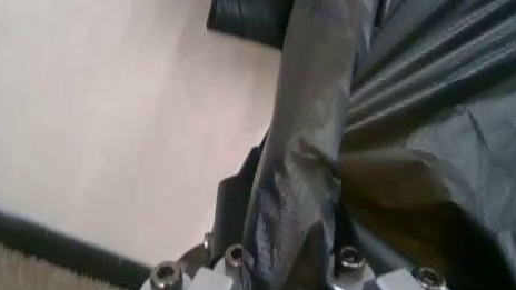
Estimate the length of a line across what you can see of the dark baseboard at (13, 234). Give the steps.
True size ≈ 4.0 cm
Opposite edges: (10, 247), (19, 218)
Apparent size = √((19 - 10)² + (247 - 218)²) = 30 px
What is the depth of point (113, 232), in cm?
51.0
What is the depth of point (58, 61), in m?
0.364
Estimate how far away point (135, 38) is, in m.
0.360
